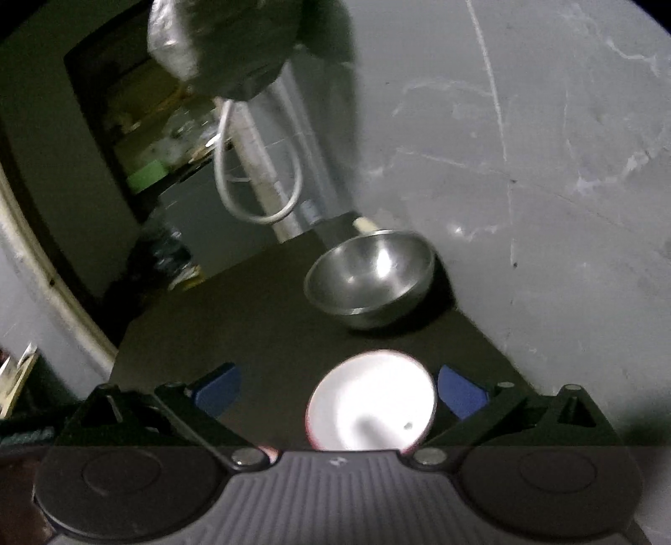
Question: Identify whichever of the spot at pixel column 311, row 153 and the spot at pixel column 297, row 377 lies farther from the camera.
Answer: The spot at pixel column 311, row 153 is the farther one.

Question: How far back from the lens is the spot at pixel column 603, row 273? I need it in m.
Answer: The camera is 0.102 metres from the spot at pixel column 603, row 273.

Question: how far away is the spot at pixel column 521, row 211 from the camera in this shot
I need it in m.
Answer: Somewhere near 0.144 metres.

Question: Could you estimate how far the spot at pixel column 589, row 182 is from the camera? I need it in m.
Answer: About 0.090 metres.

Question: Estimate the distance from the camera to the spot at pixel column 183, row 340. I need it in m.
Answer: It's about 0.386 metres away.

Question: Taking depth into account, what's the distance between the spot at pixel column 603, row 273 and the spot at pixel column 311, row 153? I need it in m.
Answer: Looks like 0.621 metres.

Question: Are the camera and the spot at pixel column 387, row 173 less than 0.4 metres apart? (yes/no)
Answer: yes

